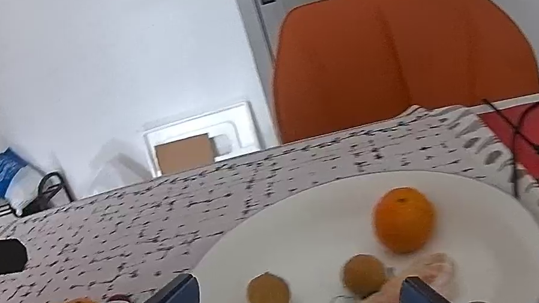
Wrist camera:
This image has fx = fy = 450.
If the small orange @ (405, 216) is the target, which direction of camera turn would worsen the aim, left or right?
left
Using the usual image convention with the origin at the top-left corner, which has a greater row index: the small orange @ (405, 216) or the small brown fruit @ (269, 293)?
the small brown fruit
To move the small orange @ (405, 216) farther from the middle of the picture, which way would it have to go, left or right?
right
